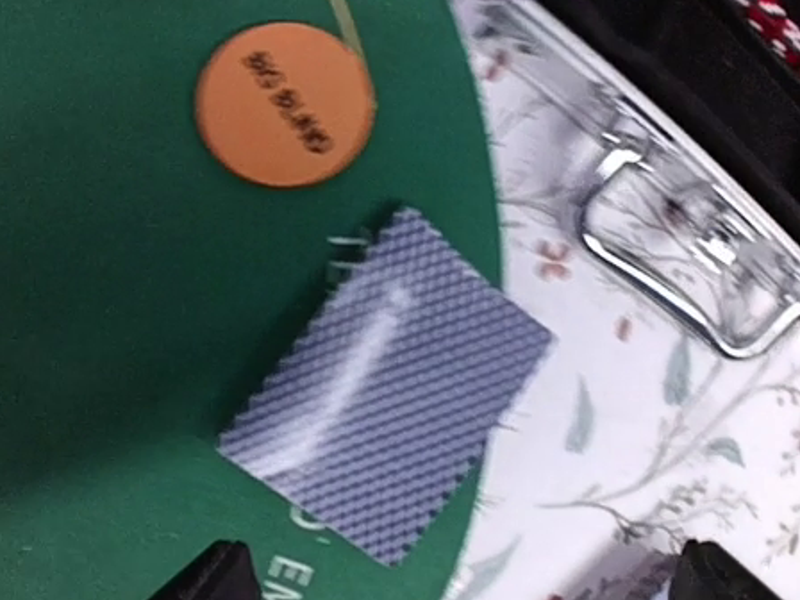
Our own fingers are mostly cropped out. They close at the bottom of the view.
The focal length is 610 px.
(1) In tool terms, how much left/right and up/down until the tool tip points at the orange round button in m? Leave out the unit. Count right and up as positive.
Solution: -0.051, 0.061
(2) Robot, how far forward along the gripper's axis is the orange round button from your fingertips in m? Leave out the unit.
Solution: 0.102
